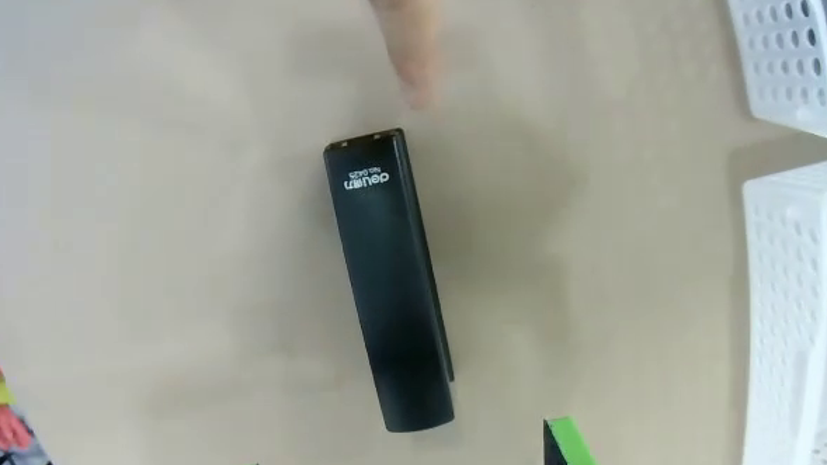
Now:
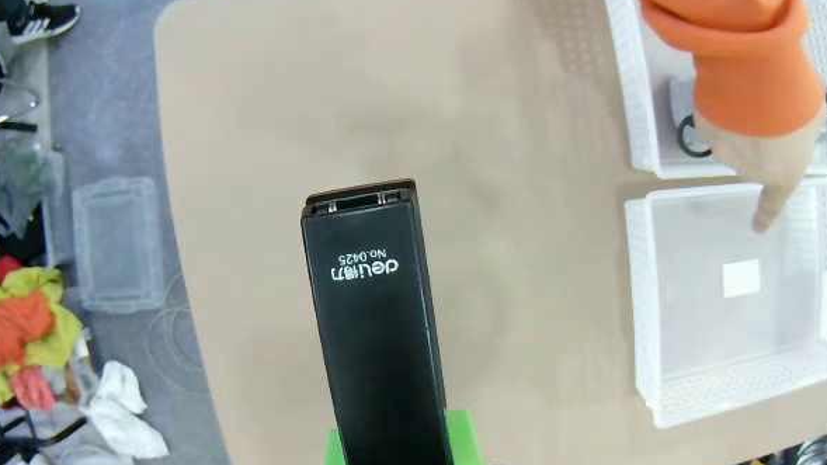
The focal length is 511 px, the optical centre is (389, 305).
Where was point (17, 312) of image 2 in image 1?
out of view
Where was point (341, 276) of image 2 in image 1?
moved
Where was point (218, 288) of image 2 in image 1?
[61, 411]
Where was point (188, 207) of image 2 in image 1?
out of view
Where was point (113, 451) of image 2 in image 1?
out of view
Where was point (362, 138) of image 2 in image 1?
[214, 120]
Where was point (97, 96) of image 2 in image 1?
hidden
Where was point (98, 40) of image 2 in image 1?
hidden
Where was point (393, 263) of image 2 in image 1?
moved
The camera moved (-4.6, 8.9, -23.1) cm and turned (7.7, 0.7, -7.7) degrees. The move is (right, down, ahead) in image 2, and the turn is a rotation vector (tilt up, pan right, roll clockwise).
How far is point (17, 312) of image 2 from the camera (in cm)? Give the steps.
Match in image 1: out of view, so can't triangulate
Depth by eye ≈ 120.6 cm
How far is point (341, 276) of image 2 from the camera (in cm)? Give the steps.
Match in image 1: it moved, so can't triangulate
Depth by eye ≈ 11.8 cm
